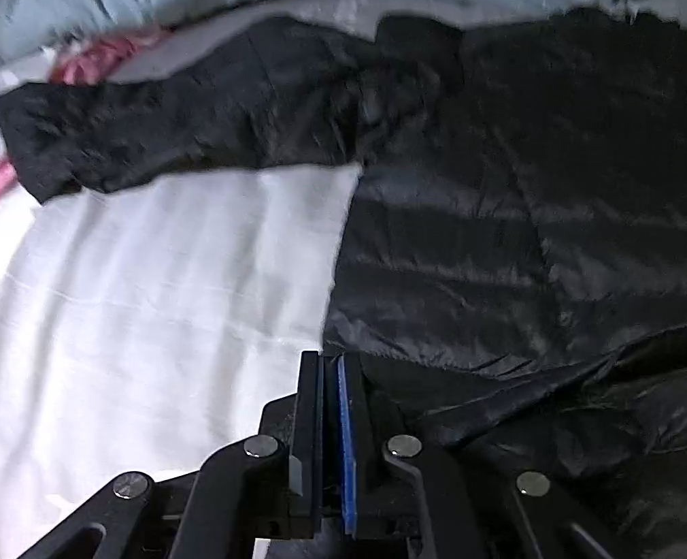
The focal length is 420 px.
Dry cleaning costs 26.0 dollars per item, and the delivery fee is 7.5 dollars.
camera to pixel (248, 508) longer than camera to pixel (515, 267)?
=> no
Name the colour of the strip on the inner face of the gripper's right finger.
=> The strip is blue.
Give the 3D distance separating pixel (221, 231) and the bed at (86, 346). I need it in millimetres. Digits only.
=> 94
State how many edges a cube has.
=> 12 edges
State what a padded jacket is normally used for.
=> Keeping the wearer warm
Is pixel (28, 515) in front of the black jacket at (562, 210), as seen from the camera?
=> yes
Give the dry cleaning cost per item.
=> 26.0 dollars
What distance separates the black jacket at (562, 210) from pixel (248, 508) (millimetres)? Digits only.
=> 180
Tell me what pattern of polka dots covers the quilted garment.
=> The quilted garment has no polka dots; it is plain.
